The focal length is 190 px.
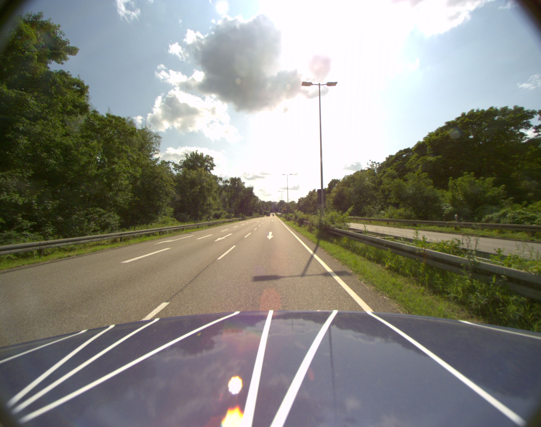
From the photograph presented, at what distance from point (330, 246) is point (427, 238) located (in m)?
7.38

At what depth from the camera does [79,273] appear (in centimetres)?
617

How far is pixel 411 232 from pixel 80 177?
24754mm

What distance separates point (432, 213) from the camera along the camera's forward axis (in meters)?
19.8

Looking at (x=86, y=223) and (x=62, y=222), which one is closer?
(x=62, y=222)

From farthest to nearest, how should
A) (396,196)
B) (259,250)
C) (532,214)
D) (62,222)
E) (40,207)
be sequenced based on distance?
(396,196) → (532,214) → (62,222) → (40,207) → (259,250)

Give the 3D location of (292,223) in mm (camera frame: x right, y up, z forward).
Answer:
(2998, -1096, 27864)

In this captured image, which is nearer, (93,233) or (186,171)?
(93,233)

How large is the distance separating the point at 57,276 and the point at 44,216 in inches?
310

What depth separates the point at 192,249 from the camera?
9.82 metres

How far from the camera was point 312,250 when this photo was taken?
825 centimetres

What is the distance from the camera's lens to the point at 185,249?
1003 centimetres

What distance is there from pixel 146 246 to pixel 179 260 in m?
5.98

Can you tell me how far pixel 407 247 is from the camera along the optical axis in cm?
493

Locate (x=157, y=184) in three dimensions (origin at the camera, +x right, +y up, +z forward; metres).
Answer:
(-12.22, 3.30, 20.33)

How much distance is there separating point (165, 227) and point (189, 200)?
36.3 ft

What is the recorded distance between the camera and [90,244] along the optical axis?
9611 millimetres

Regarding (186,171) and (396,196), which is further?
(186,171)

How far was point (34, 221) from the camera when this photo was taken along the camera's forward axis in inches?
403

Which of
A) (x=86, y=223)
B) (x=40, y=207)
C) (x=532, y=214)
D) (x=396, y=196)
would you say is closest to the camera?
(x=40, y=207)

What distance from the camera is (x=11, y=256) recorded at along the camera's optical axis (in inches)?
264

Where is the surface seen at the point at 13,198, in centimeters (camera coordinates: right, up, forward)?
(-1393, 93, 1025)

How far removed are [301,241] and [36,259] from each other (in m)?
11.4
